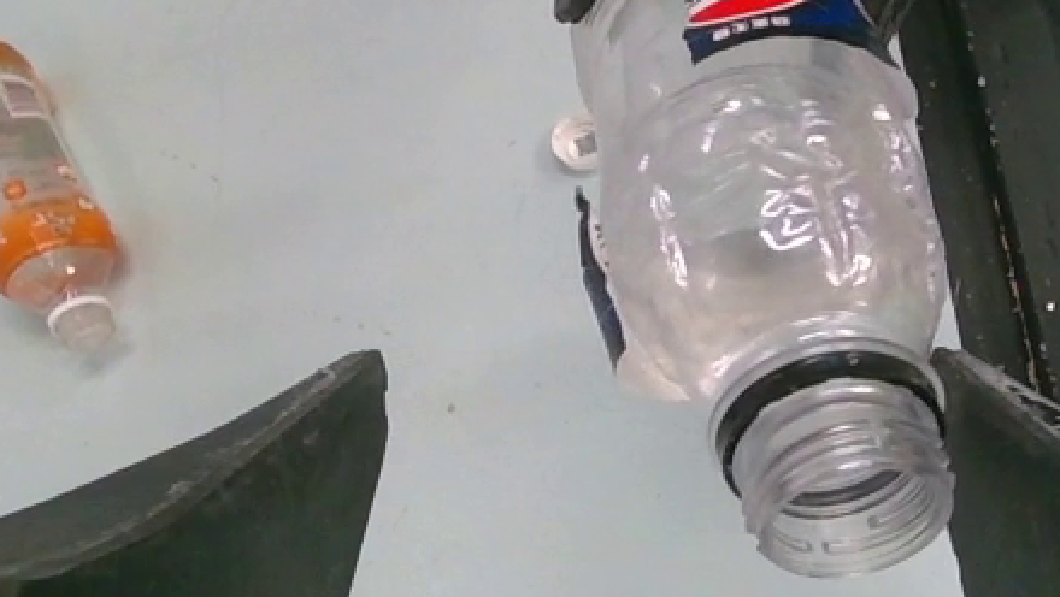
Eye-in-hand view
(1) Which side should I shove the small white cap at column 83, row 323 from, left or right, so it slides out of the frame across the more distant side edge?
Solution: Left
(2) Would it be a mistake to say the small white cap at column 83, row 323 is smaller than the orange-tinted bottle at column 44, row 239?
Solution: No
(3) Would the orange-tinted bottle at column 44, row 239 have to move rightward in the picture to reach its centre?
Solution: Yes
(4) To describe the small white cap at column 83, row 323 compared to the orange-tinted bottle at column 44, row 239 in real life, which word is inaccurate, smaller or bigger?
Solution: Bigger
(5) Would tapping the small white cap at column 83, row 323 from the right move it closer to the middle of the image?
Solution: No
